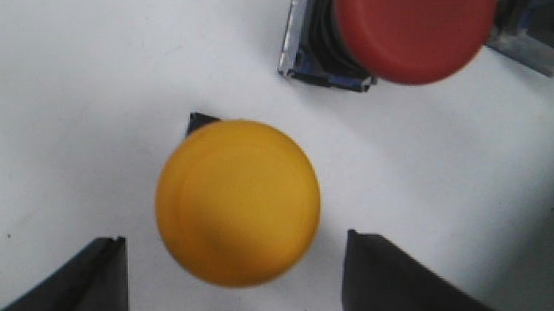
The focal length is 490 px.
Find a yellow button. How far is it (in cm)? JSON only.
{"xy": [239, 196], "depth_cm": 10.9}
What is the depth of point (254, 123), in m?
0.11
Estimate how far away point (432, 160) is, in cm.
19.6
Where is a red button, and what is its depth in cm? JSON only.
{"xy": [415, 1], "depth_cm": 11.2}
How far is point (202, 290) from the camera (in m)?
0.19
